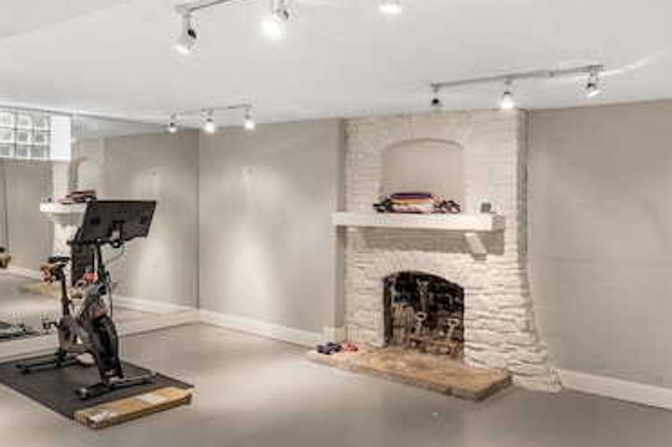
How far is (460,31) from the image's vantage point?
9.53 feet

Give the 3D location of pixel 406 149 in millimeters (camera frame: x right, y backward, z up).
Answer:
(744, -6083, 768)

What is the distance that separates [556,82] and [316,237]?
3291mm

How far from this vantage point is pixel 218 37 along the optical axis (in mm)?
3208

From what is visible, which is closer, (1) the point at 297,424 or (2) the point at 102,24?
(2) the point at 102,24

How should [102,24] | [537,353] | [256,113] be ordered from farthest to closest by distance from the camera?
1. [256,113]
2. [537,353]
3. [102,24]

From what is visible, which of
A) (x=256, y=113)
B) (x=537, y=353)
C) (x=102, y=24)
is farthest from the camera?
(x=256, y=113)

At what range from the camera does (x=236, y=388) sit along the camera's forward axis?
5.24m

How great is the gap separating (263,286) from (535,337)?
3249 millimetres

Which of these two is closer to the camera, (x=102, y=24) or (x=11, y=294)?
(x=102, y=24)

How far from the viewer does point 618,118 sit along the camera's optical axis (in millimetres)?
4692

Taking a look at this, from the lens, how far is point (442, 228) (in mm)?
5376

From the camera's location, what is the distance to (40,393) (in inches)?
201

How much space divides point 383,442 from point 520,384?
1708 millimetres

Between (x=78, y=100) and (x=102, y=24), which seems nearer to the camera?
(x=102, y=24)

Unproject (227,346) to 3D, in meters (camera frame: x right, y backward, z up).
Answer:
(-1.14, -6.62, -1.32)

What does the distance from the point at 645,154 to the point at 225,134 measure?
190 inches

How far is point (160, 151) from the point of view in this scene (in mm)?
7445

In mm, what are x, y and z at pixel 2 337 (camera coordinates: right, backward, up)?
(-3230, -6296, -1111)

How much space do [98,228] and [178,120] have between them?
181 cm

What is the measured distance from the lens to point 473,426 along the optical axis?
4265mm

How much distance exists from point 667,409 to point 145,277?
5.86 meters

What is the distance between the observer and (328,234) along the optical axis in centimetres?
640
